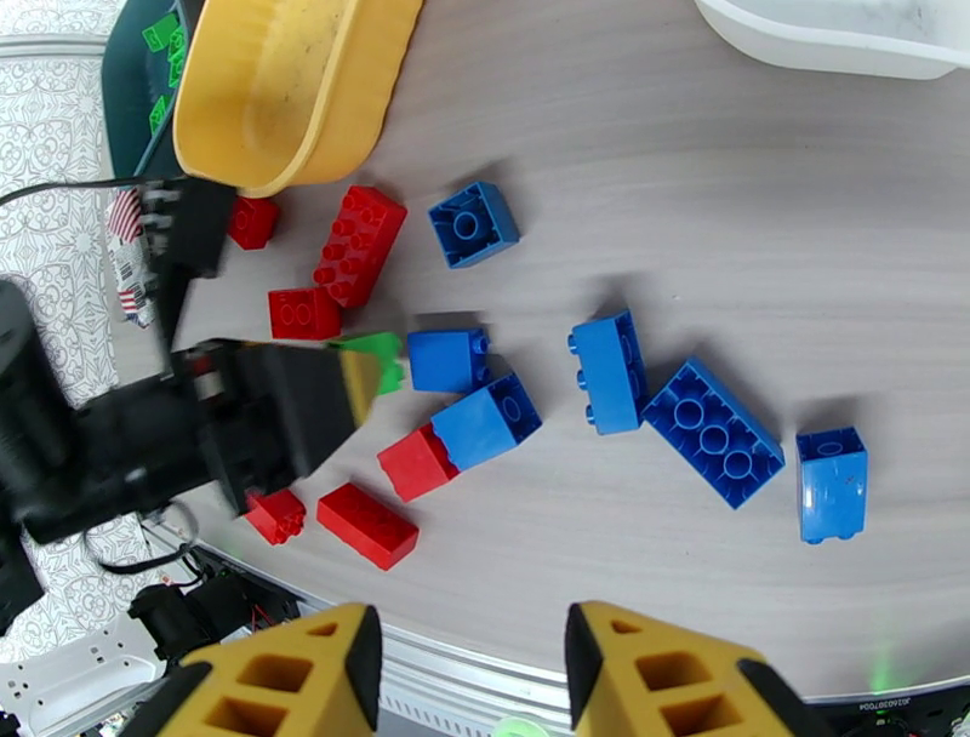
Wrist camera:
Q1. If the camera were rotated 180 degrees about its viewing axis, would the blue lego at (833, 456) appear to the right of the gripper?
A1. No.

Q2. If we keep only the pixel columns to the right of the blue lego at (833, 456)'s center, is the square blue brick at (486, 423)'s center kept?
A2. No.

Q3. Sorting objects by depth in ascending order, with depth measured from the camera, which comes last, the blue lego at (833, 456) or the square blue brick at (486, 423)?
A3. The square blue brick.

